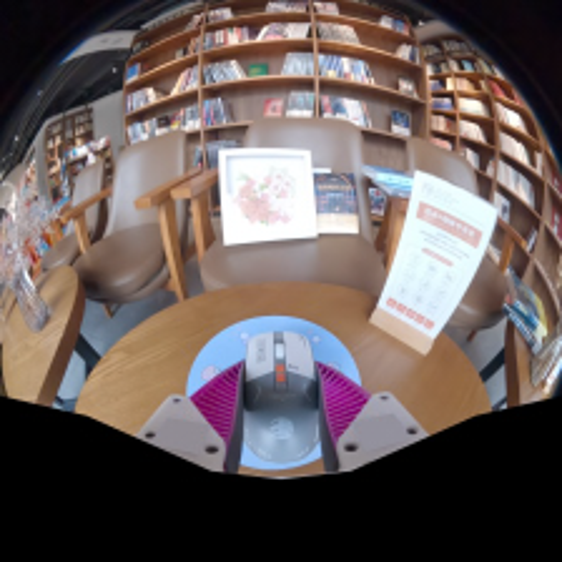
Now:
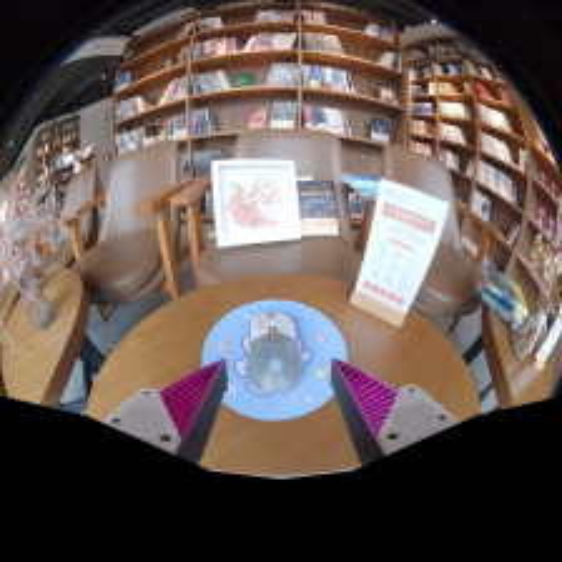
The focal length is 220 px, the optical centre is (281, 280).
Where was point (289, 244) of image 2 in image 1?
[304, 242]
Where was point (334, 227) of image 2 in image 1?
[354, 224]
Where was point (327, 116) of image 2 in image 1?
[346, 107]
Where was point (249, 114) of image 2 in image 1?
[265, 104]
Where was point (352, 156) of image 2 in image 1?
[372, 149]
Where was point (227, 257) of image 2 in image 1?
[234, 255]
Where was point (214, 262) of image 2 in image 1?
[220, 261]
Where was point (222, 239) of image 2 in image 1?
[229, 236]
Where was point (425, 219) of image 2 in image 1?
[469, 227]
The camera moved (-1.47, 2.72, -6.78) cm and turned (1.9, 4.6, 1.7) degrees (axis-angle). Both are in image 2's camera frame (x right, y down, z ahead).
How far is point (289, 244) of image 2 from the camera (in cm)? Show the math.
Match in image 1: (304, 242)
Lens distortion: small
With the camera's turn undone = (304, 242) rotated by (-1.9, -4.6, -1.7) degrees = (285, 249)
Shift in y = 249 − 244 = 5 px, too small to triangulate
Estimated depth ≈ 71.4 cm
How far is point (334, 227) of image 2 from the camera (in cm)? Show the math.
Match in image 1: (354, 224)
Lens distortion: small
With the camera's turn undone = (354, 224) rotated by (-1.9, -4.6, -1.7) degrees = (333, 231)
Shift in y = 231 − 227 = 4 px, too small to triangulate
Estimated depth ≈ 76.9 cm
